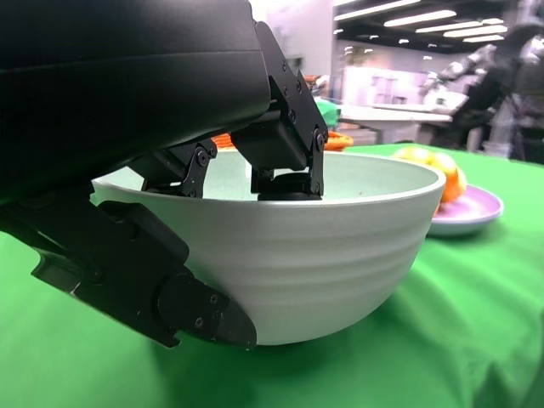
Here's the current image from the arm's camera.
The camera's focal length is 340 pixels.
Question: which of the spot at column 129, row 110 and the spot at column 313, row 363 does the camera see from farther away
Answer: The spot at column 313, row 363

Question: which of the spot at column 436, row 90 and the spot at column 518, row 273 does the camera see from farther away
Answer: The spot at column 436, row 90

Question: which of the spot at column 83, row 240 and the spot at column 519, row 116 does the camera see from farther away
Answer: The spot at column 519, row 116

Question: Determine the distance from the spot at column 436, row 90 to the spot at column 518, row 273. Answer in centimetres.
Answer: Approx. 270.3 centimeters

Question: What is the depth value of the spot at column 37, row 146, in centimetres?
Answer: Approx. 6.2 centimeters

